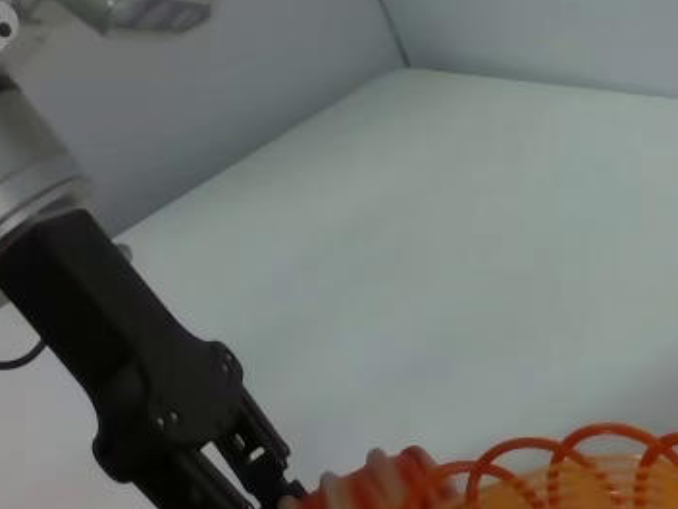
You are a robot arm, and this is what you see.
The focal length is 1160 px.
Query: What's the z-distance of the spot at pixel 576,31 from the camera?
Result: 28.3 in
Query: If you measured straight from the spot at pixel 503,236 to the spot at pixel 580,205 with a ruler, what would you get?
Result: 1.7 in
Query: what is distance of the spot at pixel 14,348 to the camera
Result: 31.1 in
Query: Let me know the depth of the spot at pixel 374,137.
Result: 33.4 in
